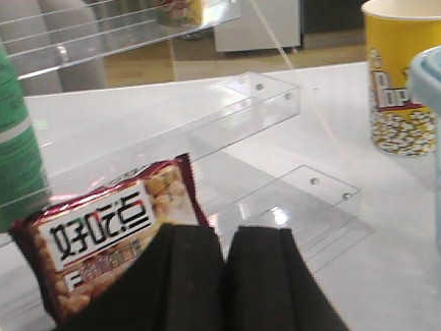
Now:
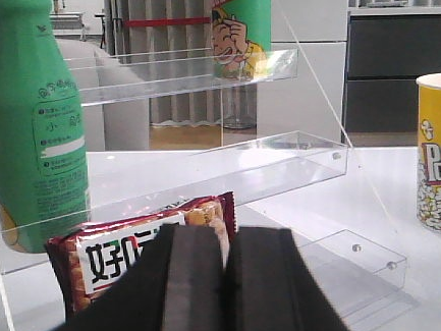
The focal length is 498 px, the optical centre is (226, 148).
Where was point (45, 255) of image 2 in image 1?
[10, 236]
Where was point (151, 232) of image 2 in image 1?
[112, 205]
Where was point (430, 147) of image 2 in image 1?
[378, 75]
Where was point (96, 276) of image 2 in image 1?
[64, 254]
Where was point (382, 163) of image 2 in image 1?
[337, 83]
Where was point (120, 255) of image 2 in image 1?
[85, 231]
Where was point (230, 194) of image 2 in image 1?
[187, 155]
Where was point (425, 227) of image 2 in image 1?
[378, 150]
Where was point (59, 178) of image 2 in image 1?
[11, 163]
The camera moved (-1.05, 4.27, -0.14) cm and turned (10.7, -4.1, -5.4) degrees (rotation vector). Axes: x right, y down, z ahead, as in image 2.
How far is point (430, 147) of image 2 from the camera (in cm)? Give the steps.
In image 1: (378, 75)
Lens distortion: small
Corrected for the turn = (378, 75) rotated by (-10.7, 4.1, 5.4) degrees = (419, 184)
Shift in y = 184 - 147 = 37 px
Pixels from centre = 184 - 148 = 36 px
Depth = (focal length * move down - pixels from centre * move ahead) / shift = (498 * 4.27 - 36 * (-0.14)) / 37 = (2126.46 - (-5.04)) / 37 = 2131.5 / 37 = 57.6 cm
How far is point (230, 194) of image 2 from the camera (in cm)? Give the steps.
In image 1: (187, 155)
Lens distortion: small
Corrected for the turn = (187, 155) rotated by (-10.7, 4.1, 5.4) degrees = (217, 247)
Shift in y = 247 - 194 = 53 px
Pixels from centre = 247 - 148 = 99 px
Depth = (focal length * move down - pixels from centre * move ahead) / shift = (498 * 4.27 - 99 * (-0.14)) / 53 = (2126.46 - (-13.86)) / 53 = 2140.32 / 53 = 40.4 cm
